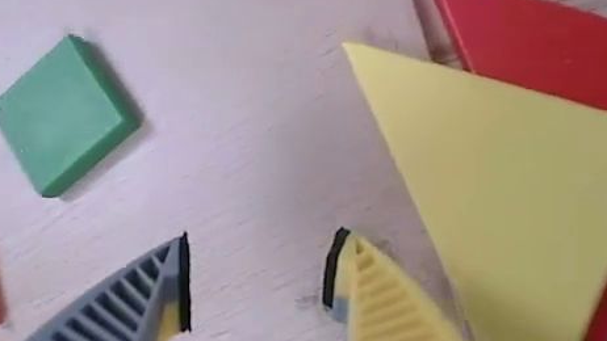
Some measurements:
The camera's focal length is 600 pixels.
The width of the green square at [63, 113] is 1.5 inches.
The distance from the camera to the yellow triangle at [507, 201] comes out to 5.4 inches.
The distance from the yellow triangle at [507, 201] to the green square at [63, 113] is 4.7 inches.
